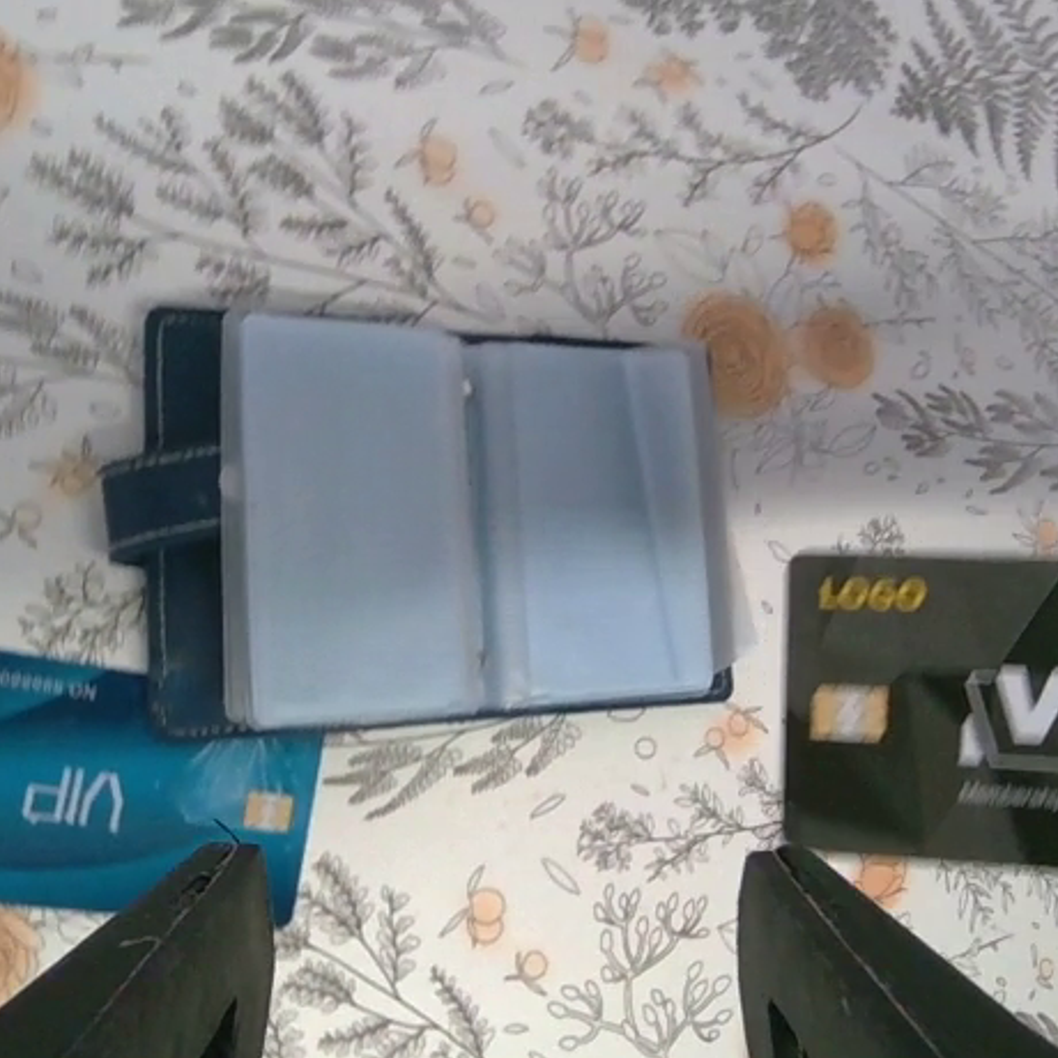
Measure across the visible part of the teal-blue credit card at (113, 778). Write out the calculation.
True size ≈ 5.3 cm
Opposite edges: (92, 910), (131, 674)
Size in pixels = √((131 − 92)² + (910 − 674)²) = 239 px
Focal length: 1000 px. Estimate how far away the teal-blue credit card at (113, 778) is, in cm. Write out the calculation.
Distance from the camera = focal length × true size ÷ size in pixels = 1000 × 5.3 ÷ 239 = 22.2 cm
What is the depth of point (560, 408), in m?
0.27
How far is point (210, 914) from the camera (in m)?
0.08
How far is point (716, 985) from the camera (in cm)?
27.4
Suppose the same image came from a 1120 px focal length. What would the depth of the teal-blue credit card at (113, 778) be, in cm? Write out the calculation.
Distance from the camera = focal length × true size ÷ size in pixels = 1120 × 5.3 ÷ 239 = 24.8 cm
